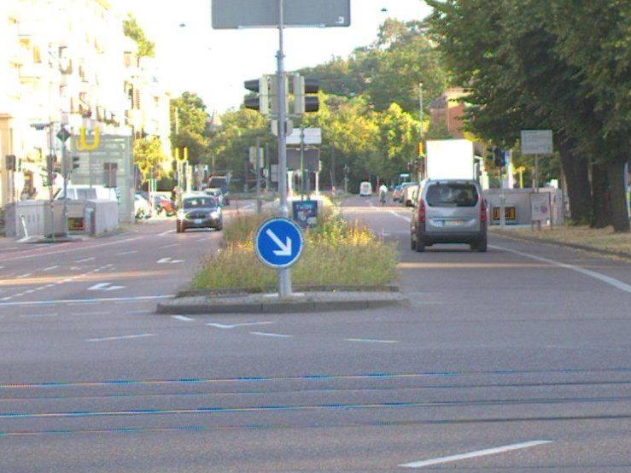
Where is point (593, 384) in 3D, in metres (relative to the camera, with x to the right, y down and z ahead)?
(2.03, 1.07, 21.35)

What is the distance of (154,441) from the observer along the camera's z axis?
17.5 m

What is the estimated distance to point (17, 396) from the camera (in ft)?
70.6

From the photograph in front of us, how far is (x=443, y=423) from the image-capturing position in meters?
18.4

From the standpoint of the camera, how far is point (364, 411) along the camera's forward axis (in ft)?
63.2

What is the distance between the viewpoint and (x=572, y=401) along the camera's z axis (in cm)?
1960

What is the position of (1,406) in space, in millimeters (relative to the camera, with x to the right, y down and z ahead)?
(-2191, 1181, 20449)

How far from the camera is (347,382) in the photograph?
22.2 meters

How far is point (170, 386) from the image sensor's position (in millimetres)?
22075

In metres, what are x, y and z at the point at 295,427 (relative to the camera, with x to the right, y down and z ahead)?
(-0.12, 1.20, 18.50)

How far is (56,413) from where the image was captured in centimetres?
1986

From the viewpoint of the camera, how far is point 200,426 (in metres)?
18.6
